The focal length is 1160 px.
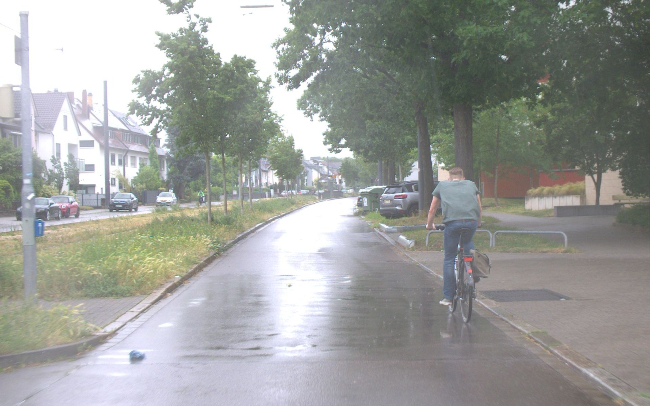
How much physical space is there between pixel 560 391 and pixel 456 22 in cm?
1902

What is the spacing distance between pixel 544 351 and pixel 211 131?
25.9m

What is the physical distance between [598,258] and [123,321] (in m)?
12.9

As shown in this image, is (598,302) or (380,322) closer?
(380,322)

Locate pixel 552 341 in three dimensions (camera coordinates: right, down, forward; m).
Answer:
(2.25, 1.38, 11.35)

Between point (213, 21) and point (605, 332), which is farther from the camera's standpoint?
point (213, 21)

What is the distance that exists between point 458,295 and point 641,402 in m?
4.64

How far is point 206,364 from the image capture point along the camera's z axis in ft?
32.6

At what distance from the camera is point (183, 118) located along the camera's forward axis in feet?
113

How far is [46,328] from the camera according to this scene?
9978 millimetres

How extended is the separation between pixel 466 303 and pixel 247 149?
37.6 m

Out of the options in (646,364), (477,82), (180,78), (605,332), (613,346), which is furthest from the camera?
(180,78)

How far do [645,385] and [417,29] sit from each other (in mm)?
19654

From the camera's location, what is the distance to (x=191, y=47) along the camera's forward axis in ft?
112

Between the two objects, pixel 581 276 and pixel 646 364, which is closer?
pixel 646 364

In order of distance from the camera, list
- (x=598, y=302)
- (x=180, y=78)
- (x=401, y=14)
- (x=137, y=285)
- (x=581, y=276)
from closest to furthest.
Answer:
(x=598, y=302) → (x=137, y=285) → (x=581, y=276) → (x=401, y=14) → (x=180, y=78)

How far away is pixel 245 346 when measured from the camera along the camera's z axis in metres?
10.9

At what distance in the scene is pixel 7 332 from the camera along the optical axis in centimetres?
955

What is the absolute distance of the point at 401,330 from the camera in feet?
40.3

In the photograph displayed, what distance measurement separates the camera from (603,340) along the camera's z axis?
11015mm

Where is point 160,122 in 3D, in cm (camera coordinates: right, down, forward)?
(-503, -235, 3596)

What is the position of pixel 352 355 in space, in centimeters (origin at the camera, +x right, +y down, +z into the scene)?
(27, 139, 1038)

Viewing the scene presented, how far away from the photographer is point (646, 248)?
26149mm
